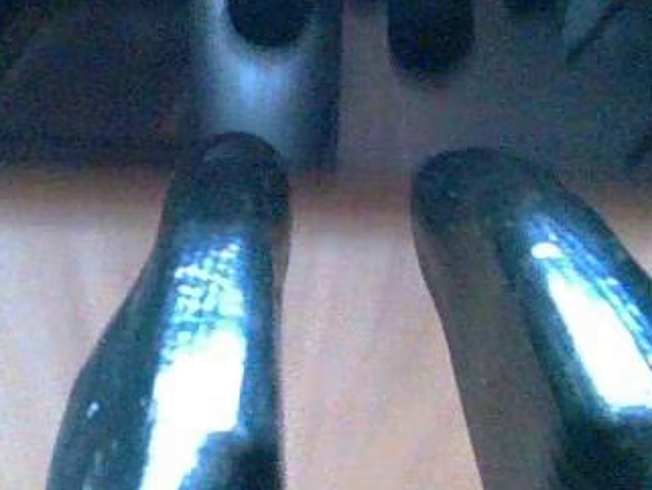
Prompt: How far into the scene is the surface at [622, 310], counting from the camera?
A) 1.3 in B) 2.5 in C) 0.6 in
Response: B

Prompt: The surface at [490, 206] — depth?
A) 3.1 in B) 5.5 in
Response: A

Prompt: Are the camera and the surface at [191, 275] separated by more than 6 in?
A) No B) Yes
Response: A

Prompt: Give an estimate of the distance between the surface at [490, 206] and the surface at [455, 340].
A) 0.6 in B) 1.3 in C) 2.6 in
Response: A

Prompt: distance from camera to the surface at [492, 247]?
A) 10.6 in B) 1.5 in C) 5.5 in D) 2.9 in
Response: D

